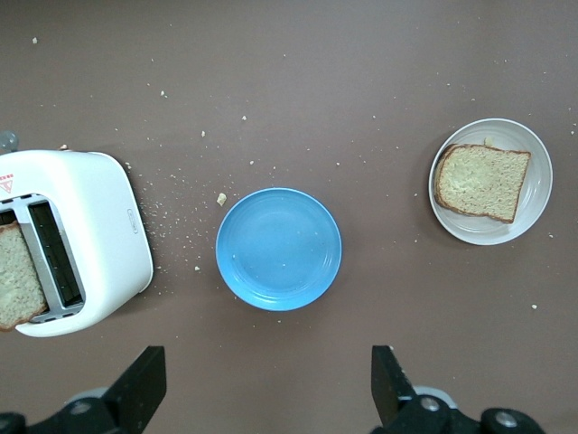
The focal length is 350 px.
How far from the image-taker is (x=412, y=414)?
9.9cm

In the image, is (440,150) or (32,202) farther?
(440,150)

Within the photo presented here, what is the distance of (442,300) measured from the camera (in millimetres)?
591

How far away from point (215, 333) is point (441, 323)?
0.385 m

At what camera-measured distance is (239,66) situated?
1.752 ft

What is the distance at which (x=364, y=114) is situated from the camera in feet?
1.798

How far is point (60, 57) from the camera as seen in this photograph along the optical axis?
0.526 meters

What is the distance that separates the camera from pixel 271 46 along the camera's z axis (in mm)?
531

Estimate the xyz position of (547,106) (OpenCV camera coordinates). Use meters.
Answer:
(0.407, -0.182, 0.551)

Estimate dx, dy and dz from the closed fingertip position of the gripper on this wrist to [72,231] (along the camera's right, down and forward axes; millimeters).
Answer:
(-242, -51, 235)

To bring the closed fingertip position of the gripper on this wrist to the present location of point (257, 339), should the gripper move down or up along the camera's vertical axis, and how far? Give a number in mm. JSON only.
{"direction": "down", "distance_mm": 139}

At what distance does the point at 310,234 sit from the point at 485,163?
0.299m

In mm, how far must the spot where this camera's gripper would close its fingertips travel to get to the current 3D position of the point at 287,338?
453

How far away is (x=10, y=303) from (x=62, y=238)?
83mm

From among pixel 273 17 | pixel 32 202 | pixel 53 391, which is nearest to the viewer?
pixel 32 202

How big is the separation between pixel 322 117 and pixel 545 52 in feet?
1.183

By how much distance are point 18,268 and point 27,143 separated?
25.4 centimetres

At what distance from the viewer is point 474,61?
54.0cm

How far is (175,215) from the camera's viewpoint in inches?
22.15

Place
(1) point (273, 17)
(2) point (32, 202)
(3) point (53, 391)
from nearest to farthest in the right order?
1. (2) point (32, 202)
2. (1) point (273, 17)
3. (3) point (53, 391)

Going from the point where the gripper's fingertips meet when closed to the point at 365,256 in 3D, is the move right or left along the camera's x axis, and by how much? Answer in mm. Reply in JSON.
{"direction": "right", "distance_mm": 131}

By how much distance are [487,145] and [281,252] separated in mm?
372

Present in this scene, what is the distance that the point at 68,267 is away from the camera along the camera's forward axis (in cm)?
42.1

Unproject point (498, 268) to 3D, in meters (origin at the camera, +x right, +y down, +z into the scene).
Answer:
(0.348, 0.081, 0.586)

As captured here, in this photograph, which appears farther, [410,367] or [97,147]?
[410,367]

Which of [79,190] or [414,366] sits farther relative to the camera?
[414,366]

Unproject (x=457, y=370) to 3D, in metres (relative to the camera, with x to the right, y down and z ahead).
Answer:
(0.290, 0.261, 0.608)
